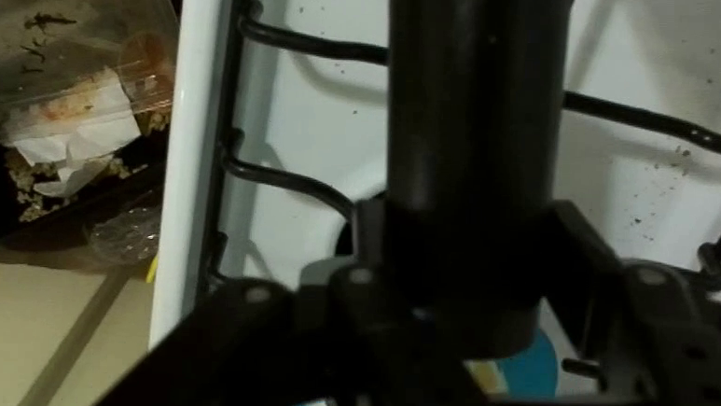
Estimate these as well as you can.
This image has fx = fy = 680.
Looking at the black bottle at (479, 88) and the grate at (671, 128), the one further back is the grate.
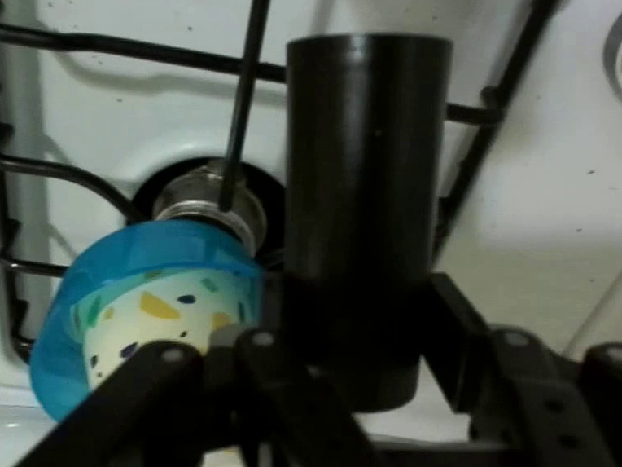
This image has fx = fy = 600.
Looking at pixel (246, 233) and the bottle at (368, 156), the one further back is pixel (246, 233).
